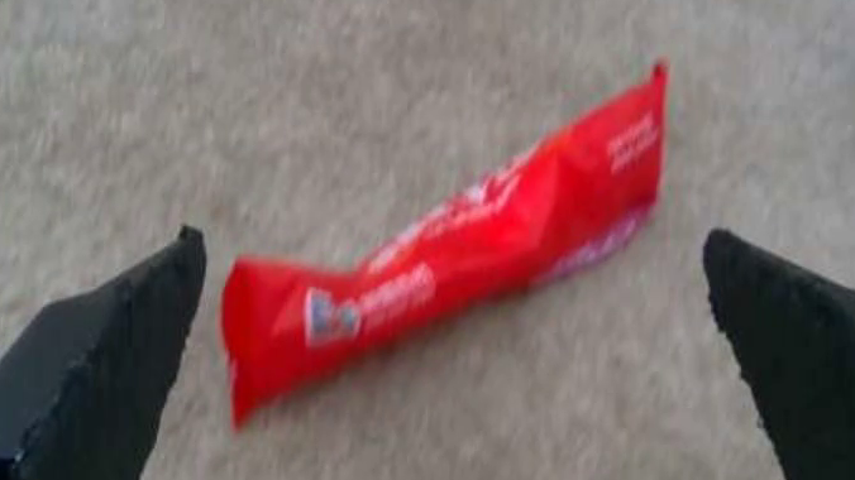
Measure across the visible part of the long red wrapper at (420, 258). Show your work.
True size ≈ 21.0 cm
Endpoints: (226, 348), (661, 147)
Size in the image = √((661 - 226)² + (348 - 147)²) = 479 px
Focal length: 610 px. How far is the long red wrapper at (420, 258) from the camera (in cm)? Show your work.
Distance from the camera = focal length × true size / size in the image = 610 × 21.0 / 479 = 26.7 cm
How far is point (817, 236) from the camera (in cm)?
31.6
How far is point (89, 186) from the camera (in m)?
0.289
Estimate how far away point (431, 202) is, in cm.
30.7
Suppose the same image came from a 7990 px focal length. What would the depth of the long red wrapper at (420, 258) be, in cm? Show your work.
Distance from the camera = focal length × true size / size in the image = 7990 × 21.0 / 479 = 350.3 cm
